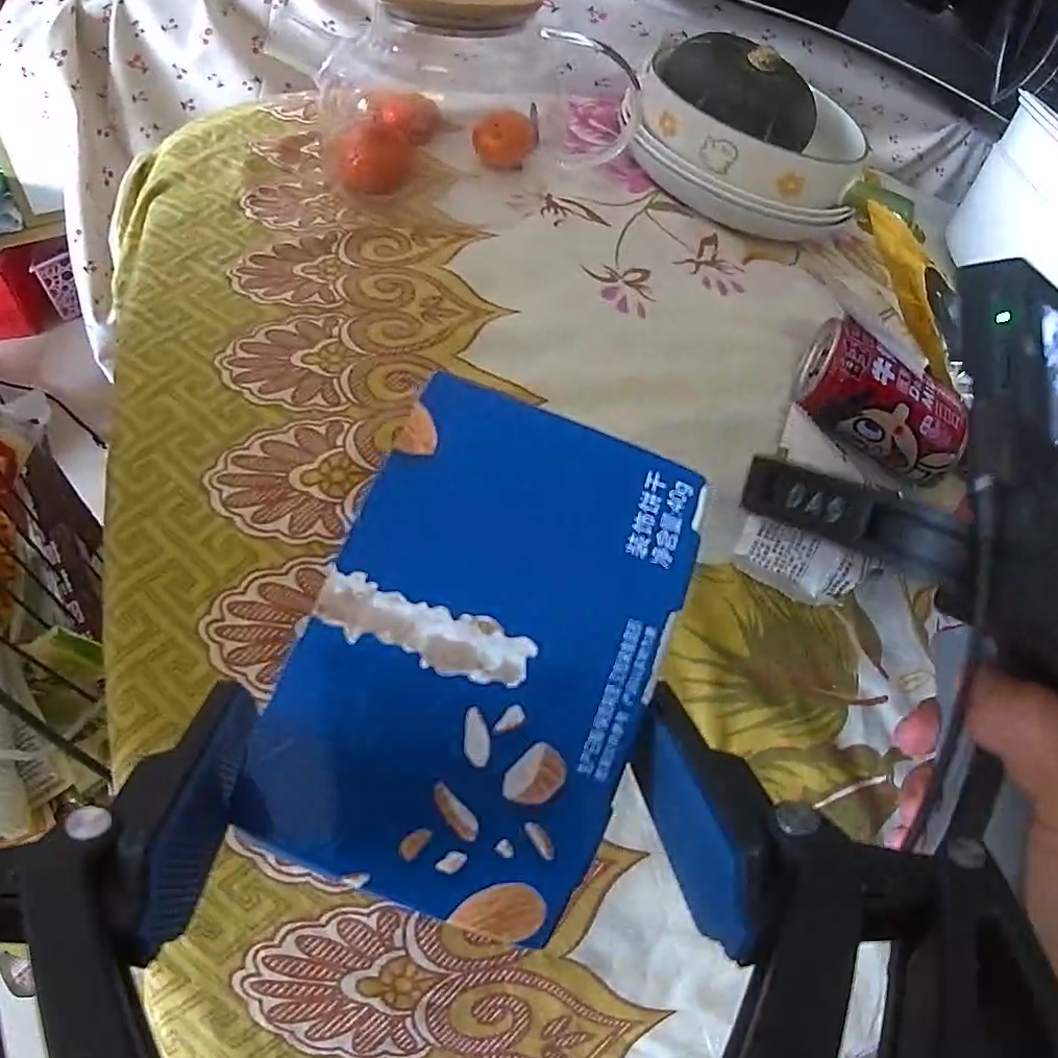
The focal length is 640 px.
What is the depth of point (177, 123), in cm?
38.7
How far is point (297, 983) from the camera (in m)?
0.157
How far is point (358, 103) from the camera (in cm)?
26.4
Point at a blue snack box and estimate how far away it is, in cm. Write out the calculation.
Position in the image: (446, 728)
Opposite edges: (320, 598), (639, 721)
Span in pixels = √((639 - 320)² + (721 - 598)²) = 342 px
True span ≈ 5.6 cm
Depth = focal length × true span / span in pixels = 640 × 5.6 / 342 = 10.5 cm
